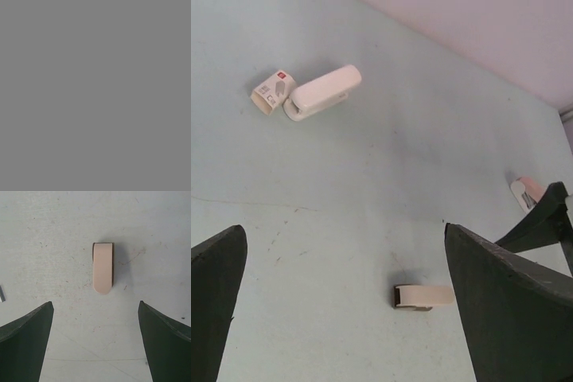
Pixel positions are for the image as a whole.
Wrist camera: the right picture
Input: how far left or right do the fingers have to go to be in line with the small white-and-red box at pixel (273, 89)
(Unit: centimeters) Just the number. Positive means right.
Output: -8.5
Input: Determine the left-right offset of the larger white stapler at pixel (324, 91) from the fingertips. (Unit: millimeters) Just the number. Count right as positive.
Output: -27
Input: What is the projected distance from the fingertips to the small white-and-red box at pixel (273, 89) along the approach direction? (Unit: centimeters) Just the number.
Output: 26.1
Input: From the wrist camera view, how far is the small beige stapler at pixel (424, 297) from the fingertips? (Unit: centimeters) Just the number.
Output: 29.9
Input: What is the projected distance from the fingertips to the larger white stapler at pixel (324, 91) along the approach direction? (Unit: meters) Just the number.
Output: 0.268
